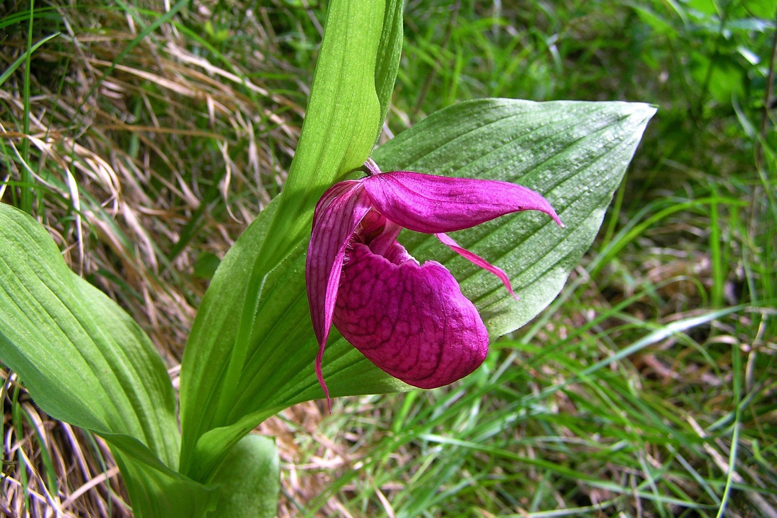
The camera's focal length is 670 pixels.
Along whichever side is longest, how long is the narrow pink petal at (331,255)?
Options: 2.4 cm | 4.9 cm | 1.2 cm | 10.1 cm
4.9 cm
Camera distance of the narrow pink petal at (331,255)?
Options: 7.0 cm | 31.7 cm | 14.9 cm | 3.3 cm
14.9 cm
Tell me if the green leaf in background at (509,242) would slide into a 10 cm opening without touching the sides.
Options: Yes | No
Yes
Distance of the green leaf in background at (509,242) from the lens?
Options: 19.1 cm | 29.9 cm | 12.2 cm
19.1 cm
